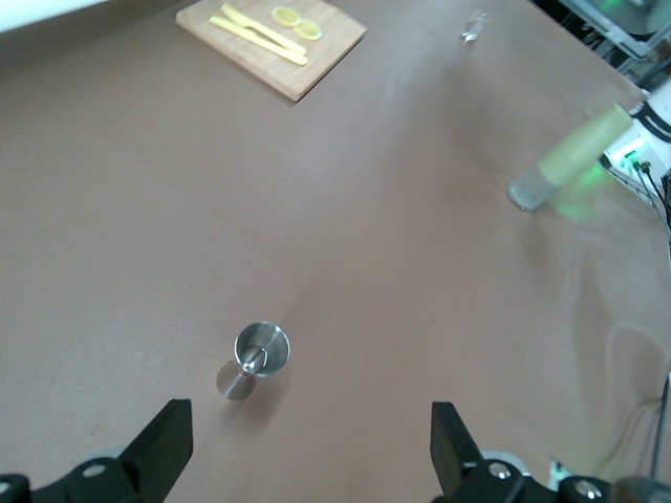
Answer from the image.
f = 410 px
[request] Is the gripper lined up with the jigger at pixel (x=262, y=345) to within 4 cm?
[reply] no
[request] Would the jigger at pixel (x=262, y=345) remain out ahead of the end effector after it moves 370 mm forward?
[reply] no
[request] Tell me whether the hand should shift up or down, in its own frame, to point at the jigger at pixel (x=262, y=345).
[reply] down
